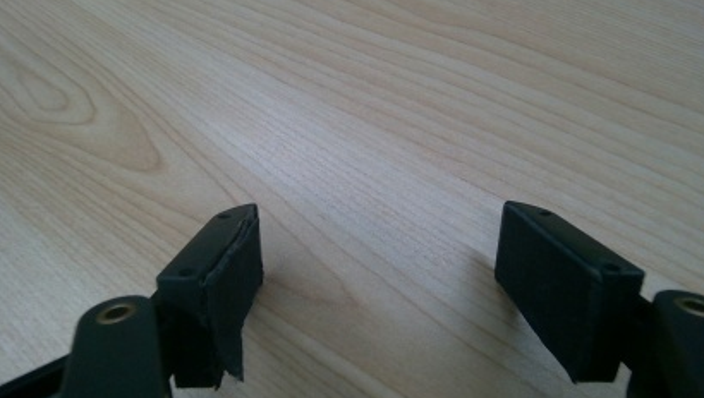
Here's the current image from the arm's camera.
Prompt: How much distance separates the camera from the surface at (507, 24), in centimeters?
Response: 17 centimeters

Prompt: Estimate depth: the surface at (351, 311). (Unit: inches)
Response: 5 inches

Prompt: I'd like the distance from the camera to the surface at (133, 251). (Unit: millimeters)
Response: 124 millimeters

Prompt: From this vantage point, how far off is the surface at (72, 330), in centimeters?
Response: 11 centimeters

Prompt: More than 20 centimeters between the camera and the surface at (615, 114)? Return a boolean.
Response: false

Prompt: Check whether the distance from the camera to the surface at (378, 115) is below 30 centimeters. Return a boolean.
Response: true

